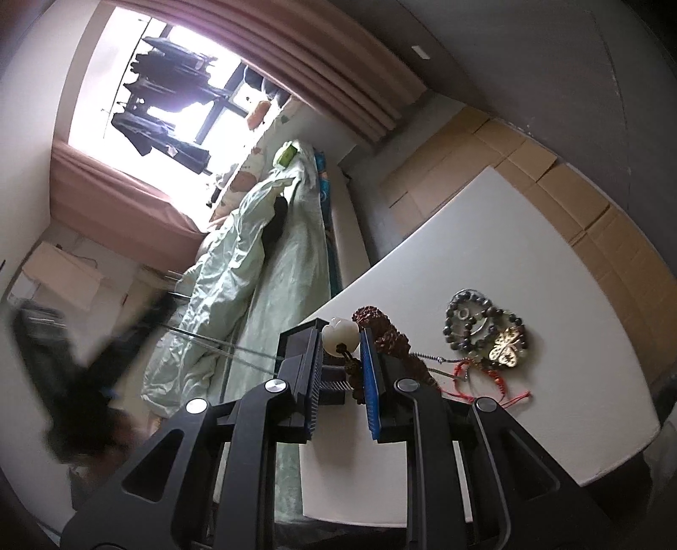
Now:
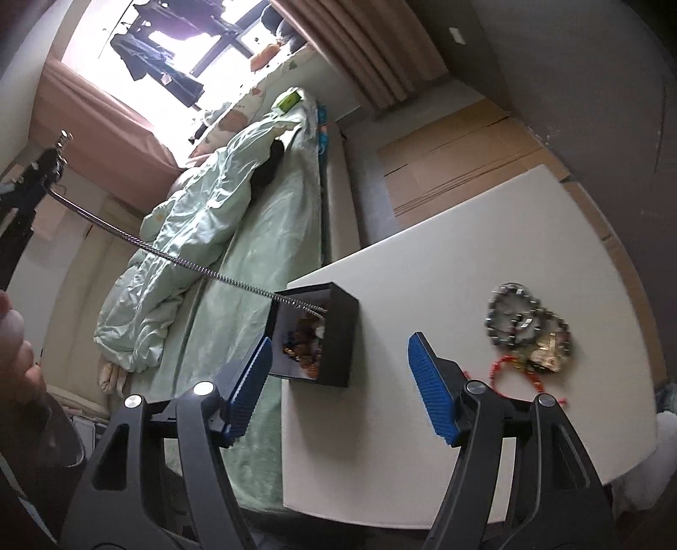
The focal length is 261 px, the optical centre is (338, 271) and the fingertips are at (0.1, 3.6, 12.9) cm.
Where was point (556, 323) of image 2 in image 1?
[509, 319]
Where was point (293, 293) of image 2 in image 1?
[293, 333]
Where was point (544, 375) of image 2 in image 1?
[503, 370]
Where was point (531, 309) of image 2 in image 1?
[482, 311]
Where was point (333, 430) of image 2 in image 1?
[336, 442]
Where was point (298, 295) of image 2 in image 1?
[296, 333]
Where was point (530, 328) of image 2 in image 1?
[484, 329]
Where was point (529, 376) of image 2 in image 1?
[489, 374]
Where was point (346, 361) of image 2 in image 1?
[341, 382]
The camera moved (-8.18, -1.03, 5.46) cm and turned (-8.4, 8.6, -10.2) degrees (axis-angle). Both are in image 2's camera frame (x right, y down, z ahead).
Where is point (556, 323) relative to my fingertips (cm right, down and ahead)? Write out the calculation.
In image 1: (509, 319)
Lens distortion: too large to triangulate
Depth by eye ≈ 17.6 cm
Right of the camera ≈ 20.4 cm
Down from the camera ≈ 4.9 cm
From the fingertips = (right, down, depth) - fingertips = (20.4, 4.9, 17.6) - (0.1, 3.6, 12.9) = (20.3, 1.3, 4.7) cm
Between the fingers? no
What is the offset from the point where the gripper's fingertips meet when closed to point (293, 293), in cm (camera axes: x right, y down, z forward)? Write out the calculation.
In image 1: (293, 333)
Lens distortion: small
With the camera's turn undone = (293, 333) rotated by (8.4, -8.6, 10.2) degrees = (246, 283)
Parallax in x = 246 - 293 = -47 px
Pixels from centre = 246 - 338 = -92 px
Depth = (focal length × move right - pixels from centre × move ahead) / parallax = (261 × (-8.18) - (-92) × 5.46) / (-47) = (-2134.98 - (-502.32)) / (-47) = -1632.66 / (-47) = 34.7 cm
Right of the camera = (x - centre x) × depth / focal length = (293 - 338) × 34.7 / 261 = -6.0 cm
Down from the camera = (y - centre y) × depth / focal length = (293 - 271) × 34.7 / 261 = 2.9 cm
From the fingertips = (right, down, depth) - fingertips = (-6.0, 2.9, 34.7) - (0.1, 3.6, 12.9) = (-6.1, -0.7, 21.8) cm
Between the fingers? no
